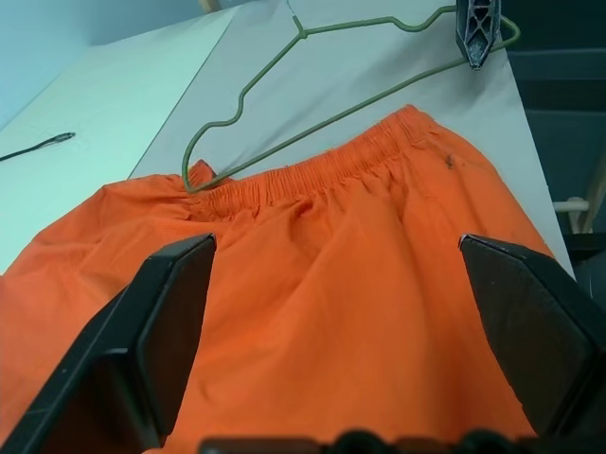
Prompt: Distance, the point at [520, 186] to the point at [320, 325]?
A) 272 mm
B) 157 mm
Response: B

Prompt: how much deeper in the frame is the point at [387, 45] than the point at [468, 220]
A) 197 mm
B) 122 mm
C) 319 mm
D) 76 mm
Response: A

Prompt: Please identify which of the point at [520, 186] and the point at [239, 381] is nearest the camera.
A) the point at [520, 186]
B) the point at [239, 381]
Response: B

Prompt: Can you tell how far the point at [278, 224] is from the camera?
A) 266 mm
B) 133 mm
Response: A

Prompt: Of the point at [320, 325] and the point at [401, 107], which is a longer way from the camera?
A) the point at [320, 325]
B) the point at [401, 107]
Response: B

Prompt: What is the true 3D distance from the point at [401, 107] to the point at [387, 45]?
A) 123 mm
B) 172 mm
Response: A

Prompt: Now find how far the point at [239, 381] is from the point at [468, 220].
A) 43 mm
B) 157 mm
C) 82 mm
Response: B

